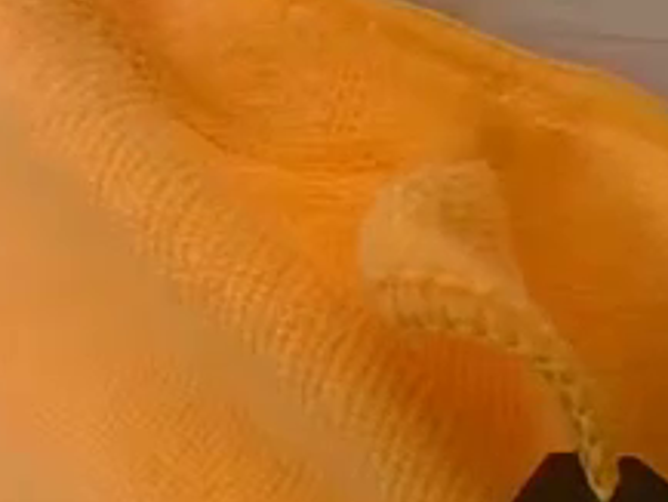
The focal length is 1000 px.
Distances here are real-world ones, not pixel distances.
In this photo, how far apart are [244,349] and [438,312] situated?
0.032 metres

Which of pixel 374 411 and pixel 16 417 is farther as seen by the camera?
pixel 16 417

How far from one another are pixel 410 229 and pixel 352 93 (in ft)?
0.083

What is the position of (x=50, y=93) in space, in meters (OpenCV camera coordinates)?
(-0.041, -0.023, 0.162)

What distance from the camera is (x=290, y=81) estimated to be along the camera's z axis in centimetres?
14.8

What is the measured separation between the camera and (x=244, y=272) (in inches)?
5.54

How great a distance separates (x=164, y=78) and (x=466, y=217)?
56 mm

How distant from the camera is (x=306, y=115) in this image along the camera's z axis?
0.147 m

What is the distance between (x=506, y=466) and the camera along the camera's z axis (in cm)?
12.2

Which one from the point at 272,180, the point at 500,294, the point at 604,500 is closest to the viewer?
the point at 604,500

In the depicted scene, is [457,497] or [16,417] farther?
[16,417]

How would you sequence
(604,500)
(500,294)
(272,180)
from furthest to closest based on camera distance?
(272,180) → (500,294) → (604,500)

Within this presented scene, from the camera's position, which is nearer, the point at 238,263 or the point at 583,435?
the point at 583,435

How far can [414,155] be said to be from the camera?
0.452 feet

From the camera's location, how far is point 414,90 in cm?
13.8

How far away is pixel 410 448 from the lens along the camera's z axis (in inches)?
4.96

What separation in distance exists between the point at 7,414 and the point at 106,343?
2.5 centimetres

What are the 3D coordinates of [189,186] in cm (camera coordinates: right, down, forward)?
(-2.0, -0.9, 14.9)

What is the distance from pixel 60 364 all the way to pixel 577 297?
8.9 cm

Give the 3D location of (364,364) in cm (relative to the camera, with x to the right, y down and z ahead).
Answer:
(0.4, 1.5, 13.1)

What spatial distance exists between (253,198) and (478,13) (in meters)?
0.041

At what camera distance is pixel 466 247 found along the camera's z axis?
12.5cm

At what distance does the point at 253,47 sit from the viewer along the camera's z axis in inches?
5.98
